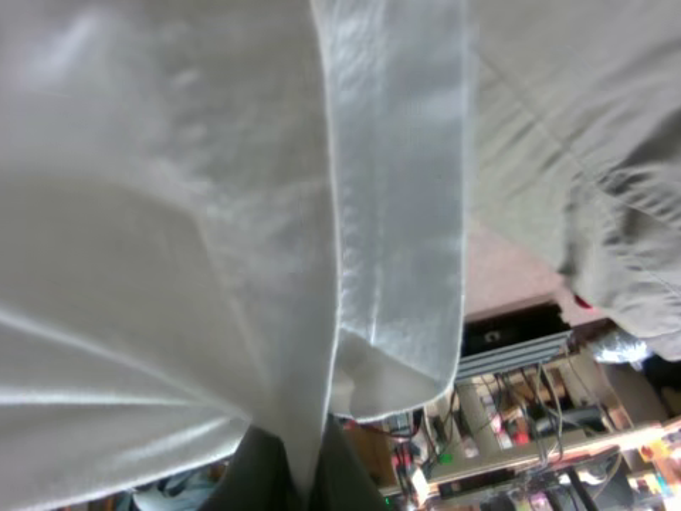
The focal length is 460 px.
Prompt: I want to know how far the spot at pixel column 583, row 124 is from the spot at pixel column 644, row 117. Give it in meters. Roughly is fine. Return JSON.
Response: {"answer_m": 0.02}

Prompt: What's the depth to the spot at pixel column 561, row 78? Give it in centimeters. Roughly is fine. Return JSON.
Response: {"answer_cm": 13}

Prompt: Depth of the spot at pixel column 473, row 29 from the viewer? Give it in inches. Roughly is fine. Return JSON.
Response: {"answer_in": 4}

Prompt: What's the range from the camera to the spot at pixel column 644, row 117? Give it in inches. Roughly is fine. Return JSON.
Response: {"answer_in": 6}

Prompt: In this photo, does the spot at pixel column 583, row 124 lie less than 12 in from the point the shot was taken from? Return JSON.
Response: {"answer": true}

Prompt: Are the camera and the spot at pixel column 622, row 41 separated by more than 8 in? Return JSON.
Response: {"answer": false}

